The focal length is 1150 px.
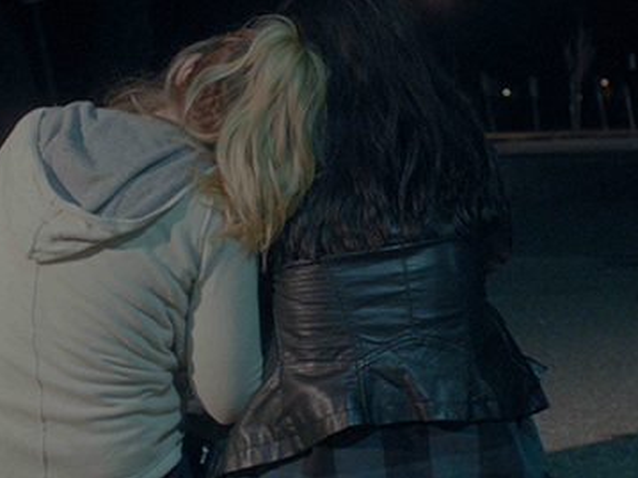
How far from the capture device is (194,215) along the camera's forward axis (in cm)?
179

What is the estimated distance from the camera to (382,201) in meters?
1.82

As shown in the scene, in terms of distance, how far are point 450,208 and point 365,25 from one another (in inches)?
13.0

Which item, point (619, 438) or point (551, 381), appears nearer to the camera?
point (619, 438)

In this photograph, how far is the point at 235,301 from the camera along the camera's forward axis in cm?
184

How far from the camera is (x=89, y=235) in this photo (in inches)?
68.0

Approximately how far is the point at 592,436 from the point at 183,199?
2.46 m

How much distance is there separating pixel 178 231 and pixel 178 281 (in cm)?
8

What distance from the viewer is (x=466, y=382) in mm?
1845

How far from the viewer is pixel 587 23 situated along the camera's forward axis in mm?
49952

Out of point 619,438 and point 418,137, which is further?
point 619,438

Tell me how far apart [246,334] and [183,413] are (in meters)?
0.27

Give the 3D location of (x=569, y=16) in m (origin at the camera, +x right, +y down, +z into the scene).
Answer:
(11.22, -9.95, 51.29)

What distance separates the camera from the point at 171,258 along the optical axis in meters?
1.79

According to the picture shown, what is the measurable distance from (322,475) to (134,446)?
1.05 ft

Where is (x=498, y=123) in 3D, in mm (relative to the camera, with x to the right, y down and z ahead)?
(6154, -3963, 39294)

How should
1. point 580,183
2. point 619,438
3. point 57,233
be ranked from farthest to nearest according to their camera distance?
point 580,183, point 619,438, point 57,233

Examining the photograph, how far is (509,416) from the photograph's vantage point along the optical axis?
1873 mm

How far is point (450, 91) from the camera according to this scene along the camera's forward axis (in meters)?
1.92

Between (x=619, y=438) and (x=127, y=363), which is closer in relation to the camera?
(x=127, y=363)

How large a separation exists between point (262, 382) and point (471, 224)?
44cm

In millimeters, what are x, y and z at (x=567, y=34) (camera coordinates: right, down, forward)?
(11015, -9052, 50731)

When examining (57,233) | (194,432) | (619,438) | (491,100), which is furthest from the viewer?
(491,100)
